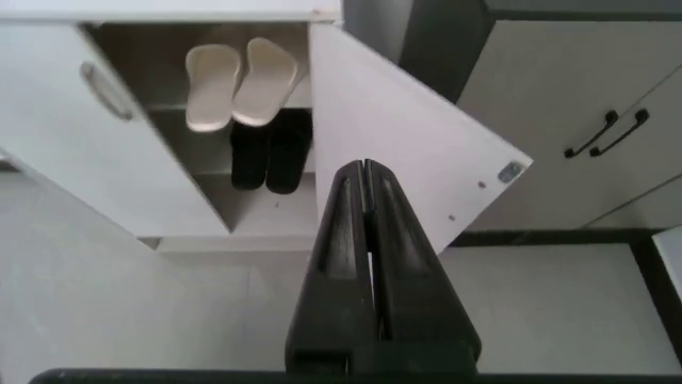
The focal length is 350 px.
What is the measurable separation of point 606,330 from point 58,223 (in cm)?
180.7

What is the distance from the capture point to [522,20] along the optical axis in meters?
0.383

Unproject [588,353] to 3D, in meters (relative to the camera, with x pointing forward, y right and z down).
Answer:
(1.055, 0.778, 0.504)

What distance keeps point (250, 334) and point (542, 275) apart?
0.956 metres

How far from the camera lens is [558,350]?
3.466 ft

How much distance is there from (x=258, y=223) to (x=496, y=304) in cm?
78.6

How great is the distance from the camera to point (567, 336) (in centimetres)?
107.0

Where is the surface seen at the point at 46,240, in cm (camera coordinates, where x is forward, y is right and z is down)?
(111.7, -94.0, 16.3)

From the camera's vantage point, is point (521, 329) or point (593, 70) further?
point (521, 329)

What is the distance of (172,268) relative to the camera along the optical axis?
1101mm

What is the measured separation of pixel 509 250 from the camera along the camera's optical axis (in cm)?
115.6

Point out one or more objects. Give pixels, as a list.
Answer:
- open door (405, 139)

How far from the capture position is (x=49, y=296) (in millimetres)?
1053

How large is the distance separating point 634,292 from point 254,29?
1384mm

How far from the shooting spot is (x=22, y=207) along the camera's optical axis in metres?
1.157

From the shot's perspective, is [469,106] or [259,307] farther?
[259,307]

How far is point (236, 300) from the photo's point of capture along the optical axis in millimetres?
1080
